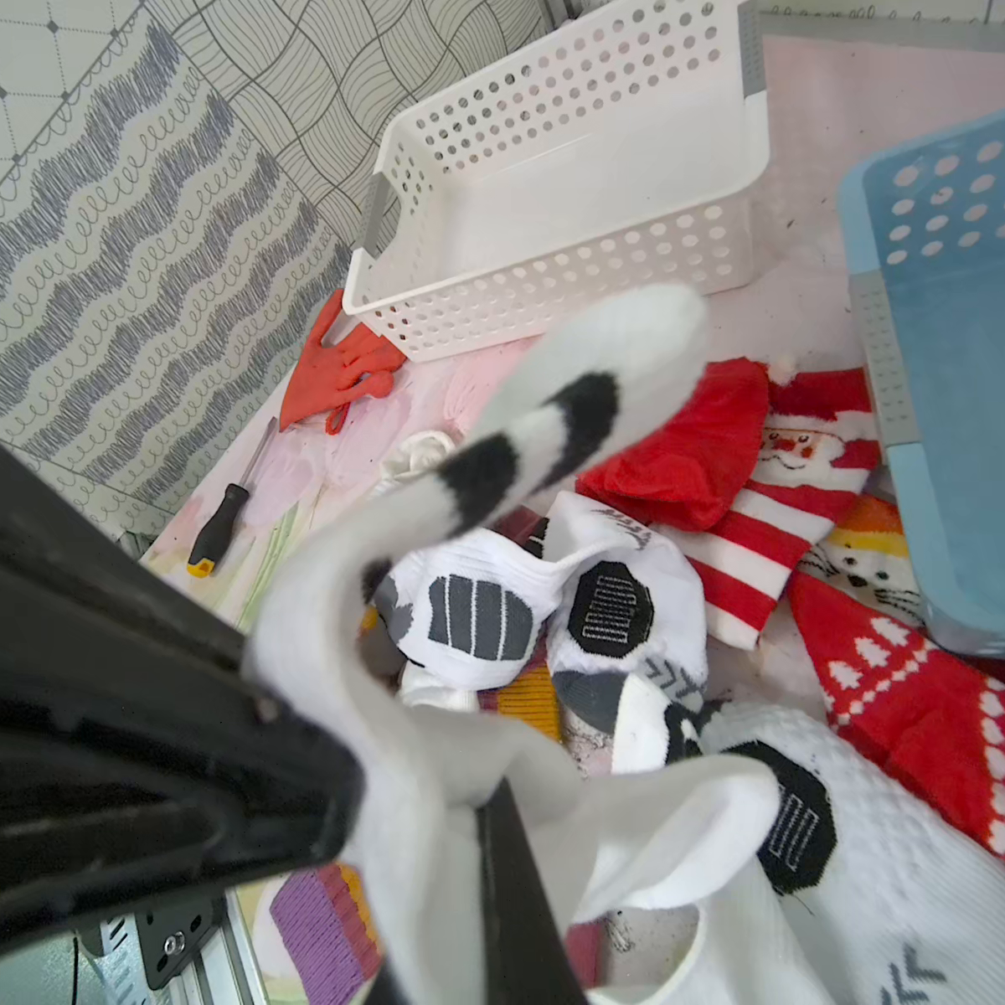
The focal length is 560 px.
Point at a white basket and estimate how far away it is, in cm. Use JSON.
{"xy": [567, 176], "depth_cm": 48.0}
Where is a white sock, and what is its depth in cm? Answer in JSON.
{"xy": [914, 915], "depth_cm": 20.3}
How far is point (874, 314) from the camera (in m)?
0.23
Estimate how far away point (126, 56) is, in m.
0.44
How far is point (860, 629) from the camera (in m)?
0.25
